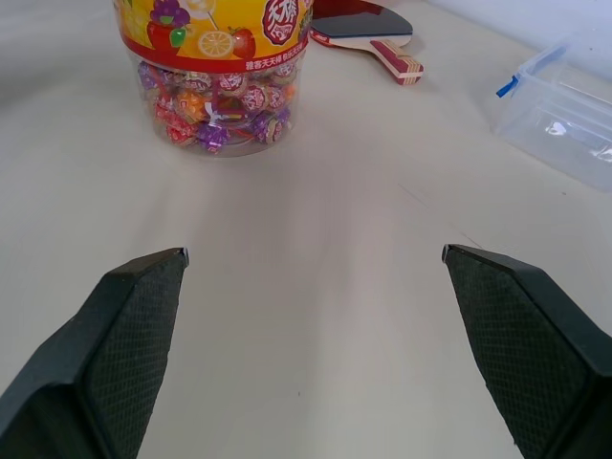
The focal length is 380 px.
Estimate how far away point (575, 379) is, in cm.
5.8
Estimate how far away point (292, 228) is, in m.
0.271
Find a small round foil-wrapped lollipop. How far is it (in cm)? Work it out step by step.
Position in the image: (213, 136)
Opposite edges: (198, 132), (225, 143)
Apparent span = sqrt((225 - 198)^2 + (143 - 132)^2) = 29 px
True span ≈ 2.3 cm
Distance from the camera = focal length * true span / apparent span = 380 * 2.3 / 29 = 30.1 cm
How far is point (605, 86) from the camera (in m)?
0.463
